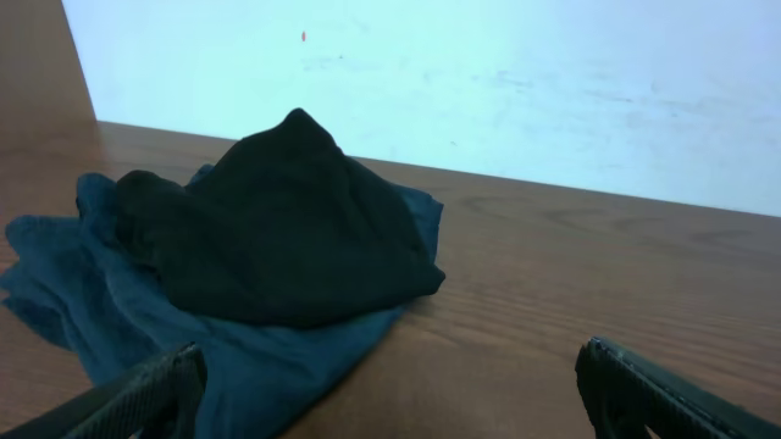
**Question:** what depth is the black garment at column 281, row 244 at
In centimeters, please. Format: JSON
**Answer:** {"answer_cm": 26.6}

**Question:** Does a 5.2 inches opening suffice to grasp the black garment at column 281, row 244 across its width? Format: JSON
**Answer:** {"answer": false}

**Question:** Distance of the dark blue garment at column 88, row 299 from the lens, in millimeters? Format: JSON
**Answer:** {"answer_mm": 246}

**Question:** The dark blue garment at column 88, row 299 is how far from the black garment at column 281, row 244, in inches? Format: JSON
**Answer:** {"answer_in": 4.8}

